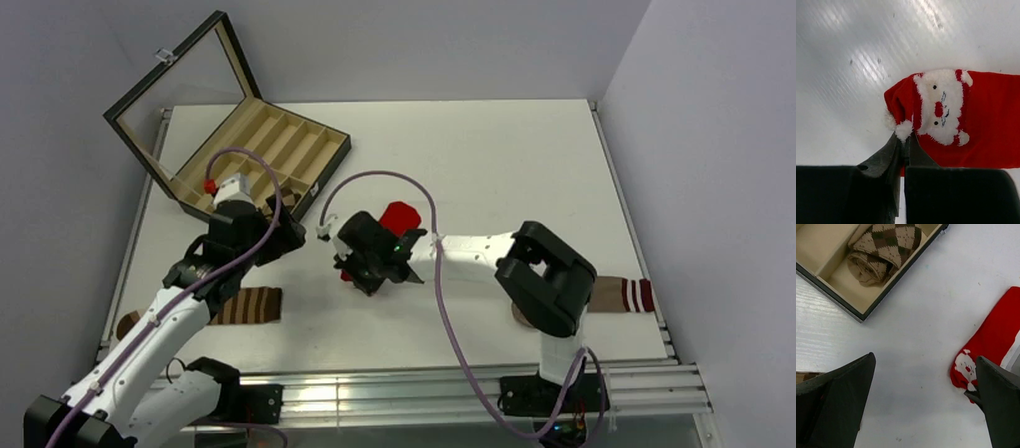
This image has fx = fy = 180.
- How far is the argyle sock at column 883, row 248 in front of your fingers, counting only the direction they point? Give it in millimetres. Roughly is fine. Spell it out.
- One hundred twenty-six millimetres.
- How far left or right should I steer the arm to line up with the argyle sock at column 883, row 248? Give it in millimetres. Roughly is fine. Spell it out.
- Fifty-one millimetres left.
